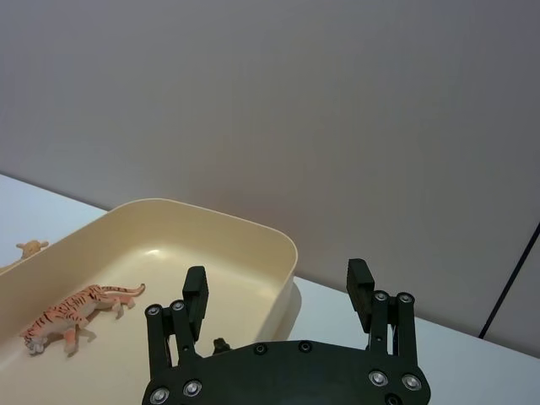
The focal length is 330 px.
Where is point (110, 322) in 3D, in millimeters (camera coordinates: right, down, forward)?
(-174, 132, 363)

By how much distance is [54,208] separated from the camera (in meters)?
0.547

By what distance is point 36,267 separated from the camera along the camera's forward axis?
1.123 ft

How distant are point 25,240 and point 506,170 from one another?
597mm

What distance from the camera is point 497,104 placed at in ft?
0.838

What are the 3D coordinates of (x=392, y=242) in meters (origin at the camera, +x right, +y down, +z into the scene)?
(0.132, 0.043, 0.355)

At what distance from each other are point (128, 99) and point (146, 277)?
22.6 centimetres

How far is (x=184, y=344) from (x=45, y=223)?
0.498 meters

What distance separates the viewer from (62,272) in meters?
0.368

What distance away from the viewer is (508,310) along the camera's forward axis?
1.094 ft

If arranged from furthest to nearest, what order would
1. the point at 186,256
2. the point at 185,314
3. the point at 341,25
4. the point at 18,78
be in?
the point at 18,78, the point at 186,256, the point at 341,25, the point at 185,314

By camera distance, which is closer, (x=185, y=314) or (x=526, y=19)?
(x=185, y=314)

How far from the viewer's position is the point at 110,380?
1.020 ft

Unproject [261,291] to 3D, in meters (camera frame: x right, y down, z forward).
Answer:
(-0.009, 0.109, 0.407)

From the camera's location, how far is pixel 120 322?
0.363 metres

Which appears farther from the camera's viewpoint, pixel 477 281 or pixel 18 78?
pixel 18 78

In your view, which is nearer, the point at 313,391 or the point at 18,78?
the point at 313,391

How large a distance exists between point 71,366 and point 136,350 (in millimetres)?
60

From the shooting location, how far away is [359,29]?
27.1 centimetres

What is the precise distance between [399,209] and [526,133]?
120 mm

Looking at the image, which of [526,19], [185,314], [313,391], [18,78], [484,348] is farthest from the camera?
[18,78]

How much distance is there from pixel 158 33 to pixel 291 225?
26.0 centimetres

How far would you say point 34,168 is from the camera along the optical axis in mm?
590
